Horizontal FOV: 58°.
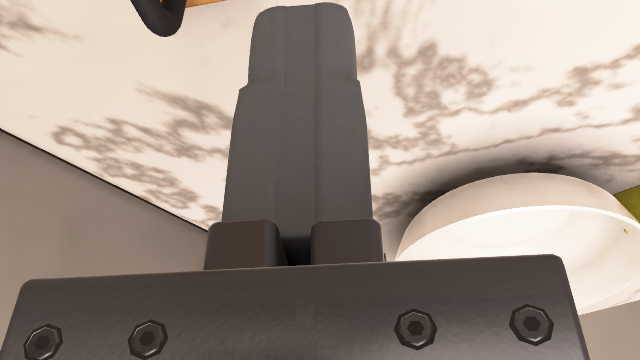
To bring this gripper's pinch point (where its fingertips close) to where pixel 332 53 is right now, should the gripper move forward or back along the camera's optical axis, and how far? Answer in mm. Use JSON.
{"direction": "back", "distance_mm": 17}

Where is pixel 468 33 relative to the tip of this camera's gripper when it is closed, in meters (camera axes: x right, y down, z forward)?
(0.085, -0.049, 0.194)

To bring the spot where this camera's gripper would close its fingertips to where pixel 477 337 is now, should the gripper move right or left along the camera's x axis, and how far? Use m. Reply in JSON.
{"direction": "right", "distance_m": 0.021}

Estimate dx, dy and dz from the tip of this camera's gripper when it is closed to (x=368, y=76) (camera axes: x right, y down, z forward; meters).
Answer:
(0.032, -0.030, 0.222)

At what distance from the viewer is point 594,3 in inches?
11.96

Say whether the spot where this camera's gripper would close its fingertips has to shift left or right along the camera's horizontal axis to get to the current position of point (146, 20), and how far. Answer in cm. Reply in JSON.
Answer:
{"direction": "left", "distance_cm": 6.4}

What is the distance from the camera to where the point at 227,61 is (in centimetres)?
33.9

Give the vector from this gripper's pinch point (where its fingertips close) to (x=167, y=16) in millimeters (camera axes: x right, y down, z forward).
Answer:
(-57, -33, 104)

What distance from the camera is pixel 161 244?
2.158m

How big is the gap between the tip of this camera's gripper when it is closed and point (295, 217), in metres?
0.053

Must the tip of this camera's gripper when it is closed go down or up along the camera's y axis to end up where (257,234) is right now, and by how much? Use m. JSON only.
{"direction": "down", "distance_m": 0.040}

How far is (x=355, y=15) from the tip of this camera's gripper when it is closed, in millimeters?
195

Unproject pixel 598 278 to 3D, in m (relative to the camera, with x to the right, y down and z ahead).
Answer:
(0.227, 0.080, 0.474)

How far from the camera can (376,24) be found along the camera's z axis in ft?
1.037

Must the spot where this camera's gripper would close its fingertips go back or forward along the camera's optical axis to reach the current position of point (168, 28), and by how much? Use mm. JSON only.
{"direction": "forward", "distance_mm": 106}

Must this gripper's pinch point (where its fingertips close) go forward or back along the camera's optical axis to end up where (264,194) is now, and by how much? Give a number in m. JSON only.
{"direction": "back", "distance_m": 0.035}

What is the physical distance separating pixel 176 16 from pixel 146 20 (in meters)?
0.018

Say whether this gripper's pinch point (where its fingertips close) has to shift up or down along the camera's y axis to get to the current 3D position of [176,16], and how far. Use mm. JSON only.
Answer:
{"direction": "up", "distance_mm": 36}
